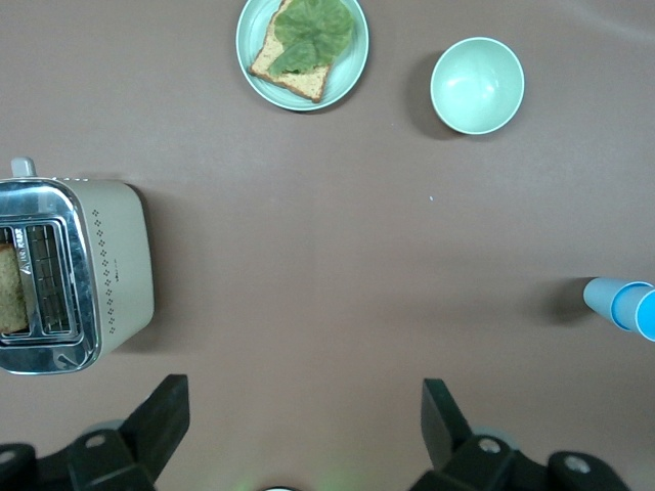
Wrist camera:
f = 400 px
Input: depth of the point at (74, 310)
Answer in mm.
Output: 499 millimetres
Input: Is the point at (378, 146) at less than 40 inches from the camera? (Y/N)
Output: Y
